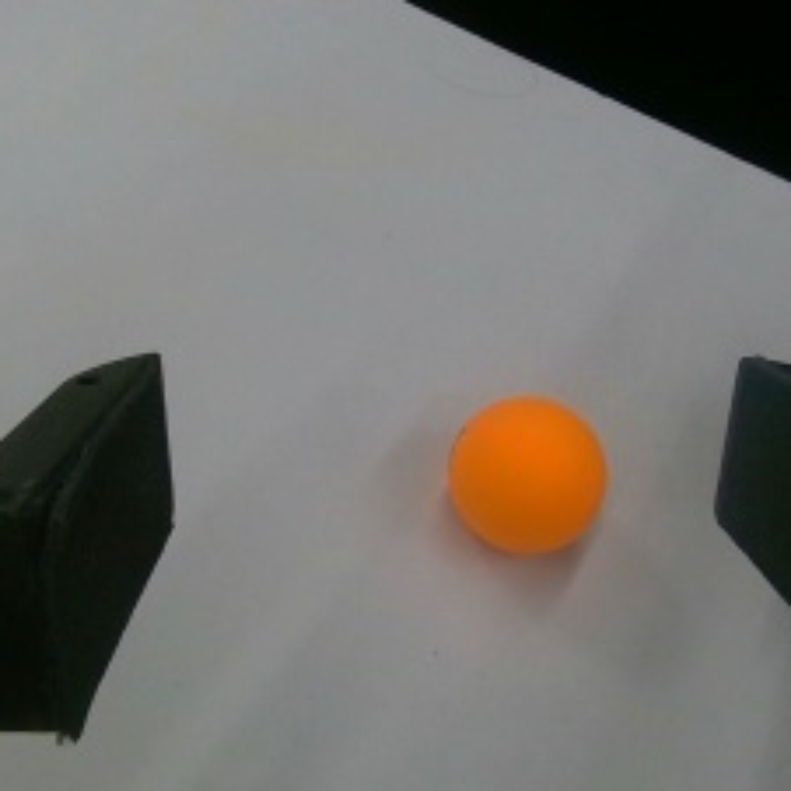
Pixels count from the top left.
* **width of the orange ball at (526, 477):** 0.04 metres
